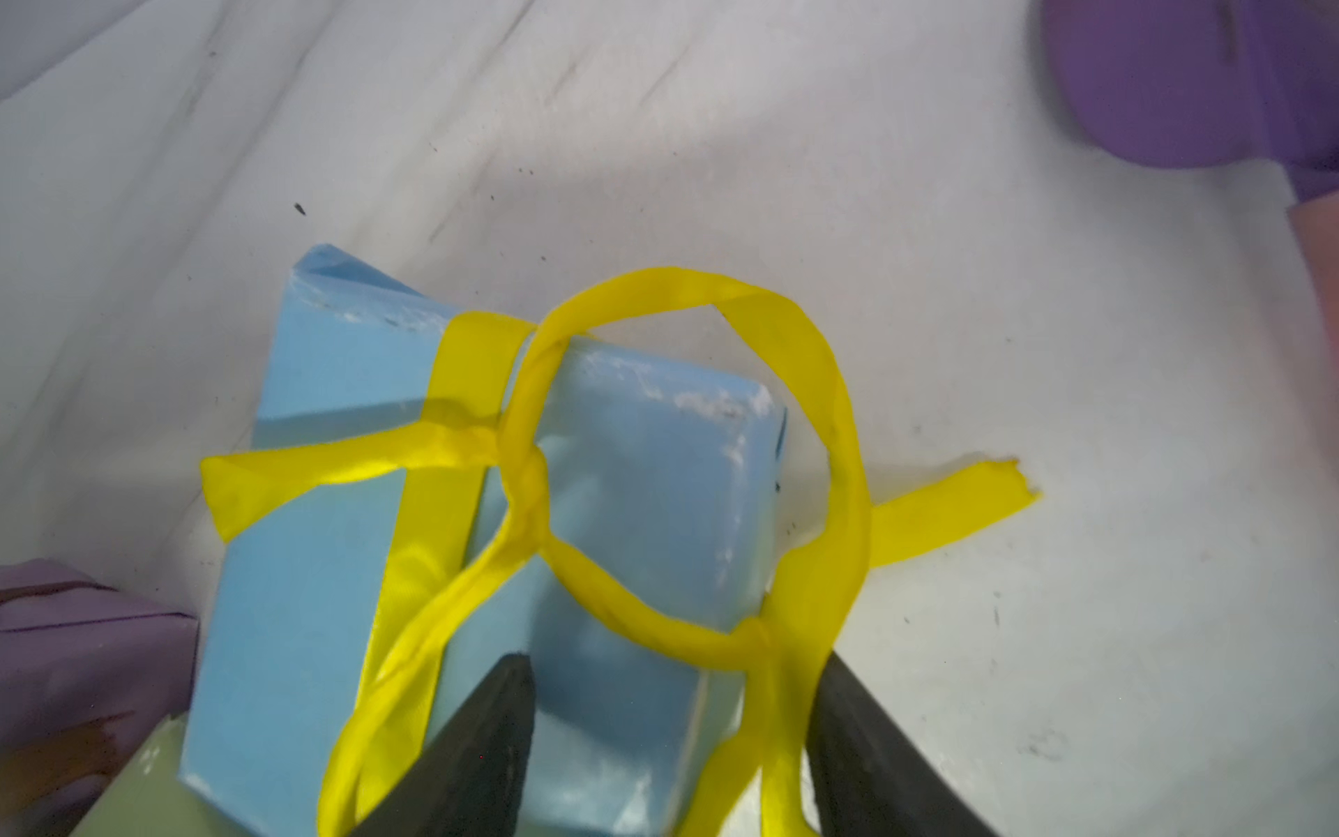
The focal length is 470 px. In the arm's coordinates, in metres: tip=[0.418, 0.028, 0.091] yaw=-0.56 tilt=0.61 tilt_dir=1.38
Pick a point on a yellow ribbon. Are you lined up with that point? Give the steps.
Yellow ribbon: at (778, 646)
Spot straight below the gripper: (664, 677)
Error right in the picture ≈ 0.023 m
Error up in the picture ≈ 0.009 m
Picture right, in the arm's axes = (cos(yaw), sin(yaw)) = (cos(-0.56), sin(-0.56)) = (0.847, -0.531)
Picture up, in the arm's axes = (-sin(yaw), cos(yaw)) = (0.531, 0.847)
Move = error right × picture right + error up × picture up = 0.023 × (0.847, -0.531) + 0.009 × (0.531, 0.847) = (0.024, -0.005) m
Goal = tip + move = (0.418, 0.028) + (0.024, -0.005) = (0.442, 0.023) m
Length of the move = √(0.024² + (-0.005)²) = 0.025 m
Lined up (within 0.02 m)? 0.025 ≥ 0.02, so no
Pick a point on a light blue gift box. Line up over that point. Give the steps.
Light blue gift box: at (662, 434)
Spot straight below the gripper: (664, 677)
Error right in the picture ≈ 0.001 m
Error up in the picture ≈ 0.045 m
Picture right, in the arm's axes = (cos(yaw), sin(yaw)) = (cos(-0.56), sin(-0.56)) = (0.847, -0.531)
Picture up, in the arm's axes = (-sin(yaw), cos(yaw)) = (0.531, 0.847)
Move = error right × picture right + error up × picture up = 0.001 × (0.847, -0.531) + 0.045 × (0.531, 0.847) = (0.025, 0.038) m
Goal = tip + move = (0.418, 0.028) + (0.025, 0.038) = (0.443, 0.066) m
Length of the move = √(0.025² + 0.038²) = 0.045 m
Lined up before moving (within 0.02 m)? 0.045 ≥ 0.02, so no
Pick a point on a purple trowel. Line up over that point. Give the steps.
Purple trowel: at (1192, 82)
Spot straight below the gripper: (664, 677)
Error right in the picture ≈ 0.128 m
Error up in the picture ≈ 0.132 m
Picture right, in the arm's axes = (cos(yaw), sin(yaw)) = (cos(-0.56), sin(-0.56)) = (0.847, -0.531)
Picture up, in the arm's axes = (-sin(yaw), cos(yaw)) = (0.531, 0.847)
Move = error right × picture right + error up × picture up = 0.128 × (0.847, -0.531) + 0.132 × (0.531, 0.847) = (0.179, 0.044) m
Goal = tip + move = (0.418, 0.028) + (0.179, 0.044) = (0.597, 0.072) m
Length of the move = √(0.179² + 0.044²) = 0.184 m
Lined up before moving (within 0.02 m)? 0.184 ≥ 0.02, so no
